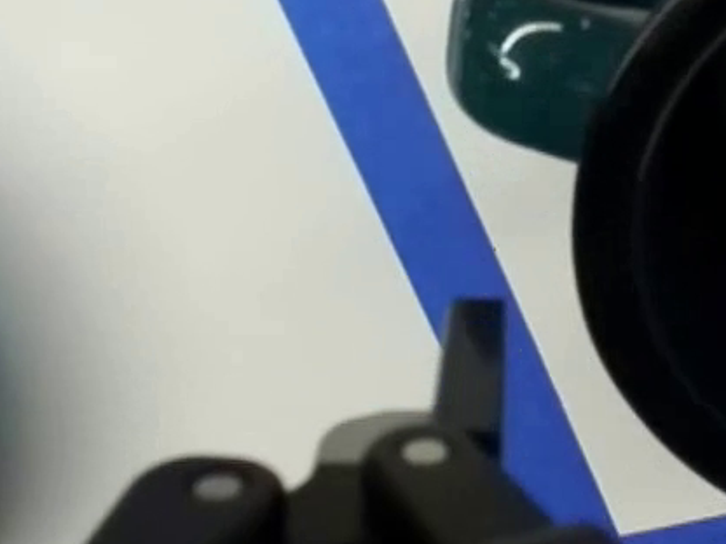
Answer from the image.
Depth reading at the white table at 109,32? Tell me briefly.
Close to 305 mm.
Can you tell how far the spot at pixel 250,68 is from the camera? Tell me briefly.
It's roughly 297 mm from the lens.
which one is more distant the spot at pixel 102,443 or the spot at pixel 541,30
Tell me briefly.
The farther one is the spot at pixel 102,443.
Please compute the straight-line distance between the white table at 109,32 and the spot at pixel 400,358. Tell me briefly.
roughly 104 mm
